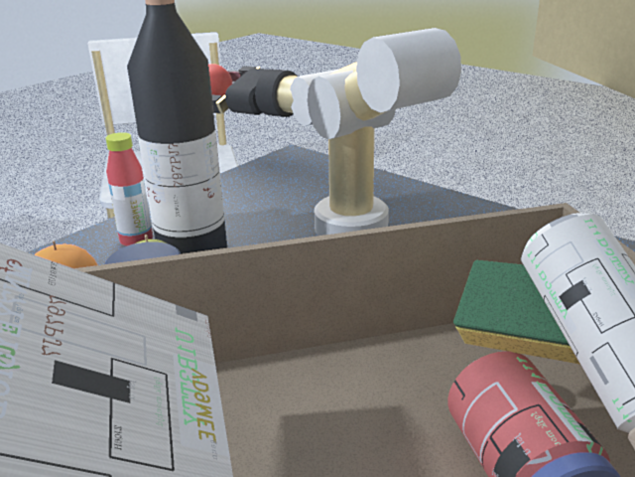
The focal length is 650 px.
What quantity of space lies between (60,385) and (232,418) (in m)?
0.22

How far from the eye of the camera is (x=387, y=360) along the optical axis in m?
0.61

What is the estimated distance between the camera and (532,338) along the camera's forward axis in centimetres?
46.8

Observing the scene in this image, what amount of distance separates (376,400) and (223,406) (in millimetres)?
133

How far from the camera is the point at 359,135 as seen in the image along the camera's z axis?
0.76 meters

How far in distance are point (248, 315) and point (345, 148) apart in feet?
0.87

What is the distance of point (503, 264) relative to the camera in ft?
1.68

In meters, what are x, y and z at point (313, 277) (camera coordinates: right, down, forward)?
(-0.004, 0.036, 0.594)

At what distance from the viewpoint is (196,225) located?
75.8 cm

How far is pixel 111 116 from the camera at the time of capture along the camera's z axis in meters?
2.21

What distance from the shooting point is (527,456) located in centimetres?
41.8

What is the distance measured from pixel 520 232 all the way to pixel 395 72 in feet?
0.64

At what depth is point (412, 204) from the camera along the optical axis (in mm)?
918

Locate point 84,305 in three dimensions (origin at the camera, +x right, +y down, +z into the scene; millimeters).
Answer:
(-151, 43, 419)

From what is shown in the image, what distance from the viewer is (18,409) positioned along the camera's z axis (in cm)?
32.7

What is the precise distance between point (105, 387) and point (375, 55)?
0.42m

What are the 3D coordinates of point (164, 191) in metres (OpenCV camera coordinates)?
(-0.175, -0.054, 0.736)
